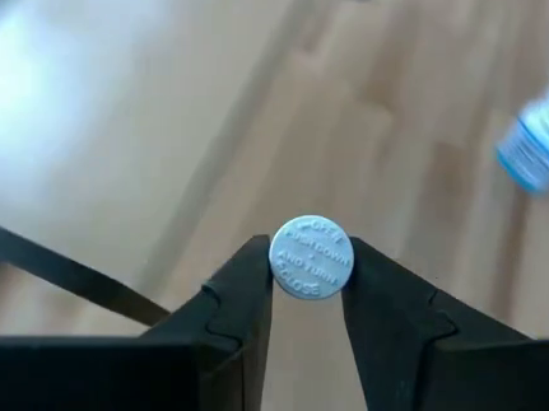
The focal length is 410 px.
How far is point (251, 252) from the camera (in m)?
0.093
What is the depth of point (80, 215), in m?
0.373
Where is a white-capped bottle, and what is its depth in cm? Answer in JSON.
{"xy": [310, 258], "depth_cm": 8.8}
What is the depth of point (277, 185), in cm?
36.8
